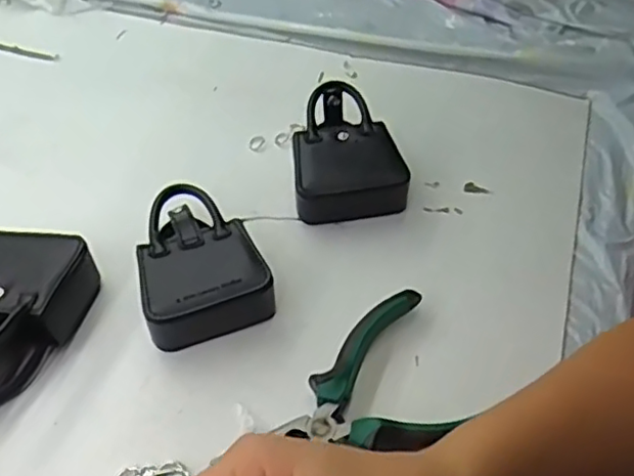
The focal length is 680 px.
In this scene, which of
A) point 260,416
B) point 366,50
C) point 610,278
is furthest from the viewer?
point 366,50

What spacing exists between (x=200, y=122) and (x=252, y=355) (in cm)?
21.4

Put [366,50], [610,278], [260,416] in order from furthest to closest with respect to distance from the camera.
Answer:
1. [366,50]
2. [610,278]
3. [260,416]

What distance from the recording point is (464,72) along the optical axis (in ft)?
1.91

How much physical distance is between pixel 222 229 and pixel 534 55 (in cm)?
31.9

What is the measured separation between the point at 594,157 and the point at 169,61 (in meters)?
0.36

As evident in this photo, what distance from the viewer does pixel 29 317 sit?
0.38 meters

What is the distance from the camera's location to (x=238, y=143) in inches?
20.66

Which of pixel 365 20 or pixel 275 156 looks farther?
pixel 365 20

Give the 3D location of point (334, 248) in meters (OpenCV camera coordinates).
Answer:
(0.012, 0.007, 0.471)

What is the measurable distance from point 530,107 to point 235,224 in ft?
0.99

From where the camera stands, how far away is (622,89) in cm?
55.8

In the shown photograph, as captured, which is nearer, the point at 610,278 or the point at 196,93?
the point at 610,278

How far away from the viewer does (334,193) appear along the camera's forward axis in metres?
0.45

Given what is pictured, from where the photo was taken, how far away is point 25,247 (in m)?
0.41

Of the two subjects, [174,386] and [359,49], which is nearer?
[174,386]

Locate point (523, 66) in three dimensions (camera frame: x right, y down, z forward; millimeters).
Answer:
(169, -141, 562)

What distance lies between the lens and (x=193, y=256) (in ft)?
1.36

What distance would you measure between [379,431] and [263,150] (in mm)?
247

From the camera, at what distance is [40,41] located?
0.62 metres

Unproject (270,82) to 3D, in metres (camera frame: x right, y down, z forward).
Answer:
(-0.039, -0.130, 0.572)

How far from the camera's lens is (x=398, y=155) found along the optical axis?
47.1 centimetres

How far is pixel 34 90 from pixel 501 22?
0.42 meters
